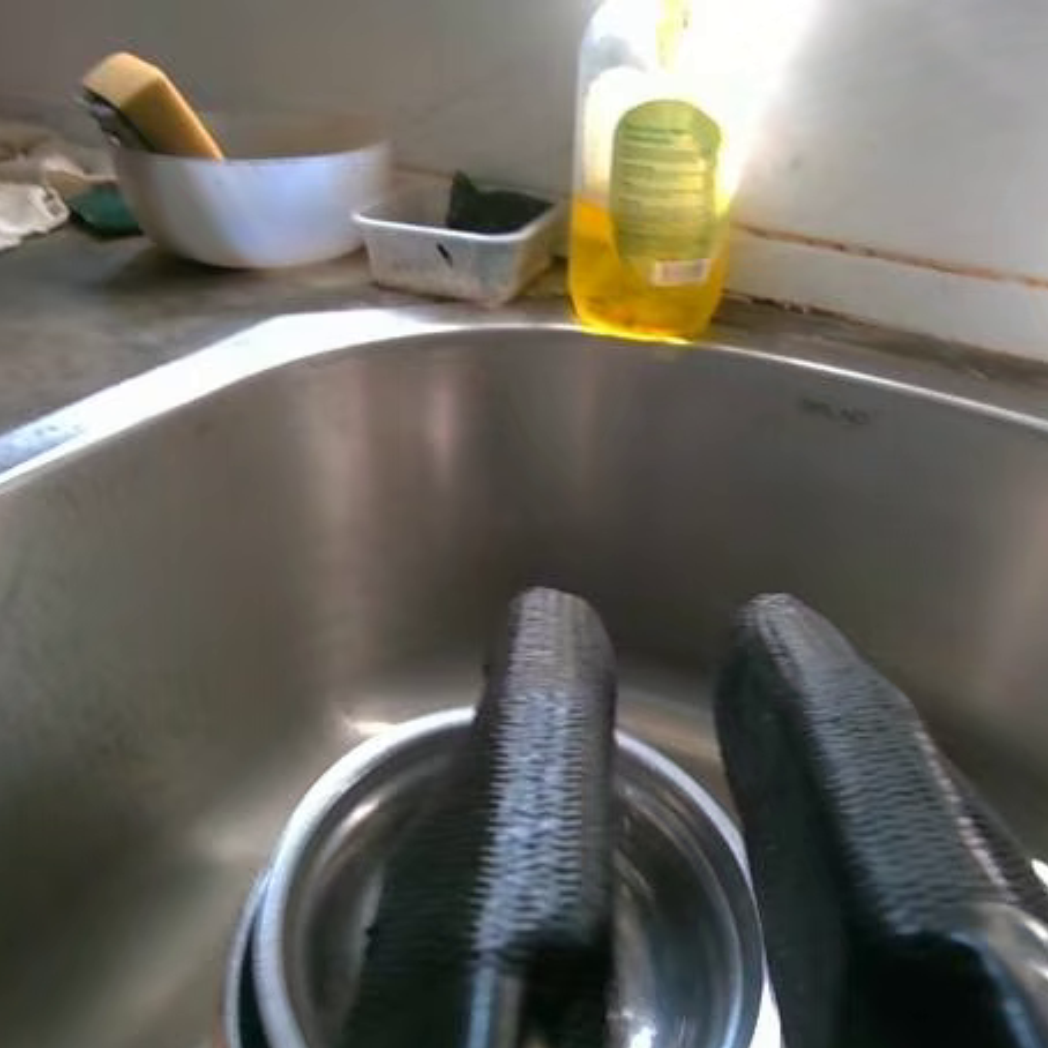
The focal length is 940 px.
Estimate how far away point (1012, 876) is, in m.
0.061
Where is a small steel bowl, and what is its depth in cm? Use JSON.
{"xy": [698, 1026], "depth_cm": 29.8}
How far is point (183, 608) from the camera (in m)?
0.345
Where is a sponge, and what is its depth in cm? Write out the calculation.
Location: (123, 81)
Opposite edges: (100, 65), (214, 158)
Size in the image = √((214 − 100)² + (158 − 65)²) = 147 px
Actual size ≈ 6.7 cm
Distance from the camera = focal length × actual size ÷ size in the image = 940 × 6.7 ÷ 147 = 42.8 cm
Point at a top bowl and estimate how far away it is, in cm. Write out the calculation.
Location: (271, 206)
Opposite edges: (123, 191), (384, 191)
Size in the image = 384 − 123 = 261 px
Actual size ≈ 12.0 cm
Distance from the camera = focal length × actual size ÷ size in the image = 940 × 12.0 ÷ 261 = 43.2 cm
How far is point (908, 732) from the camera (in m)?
0.072
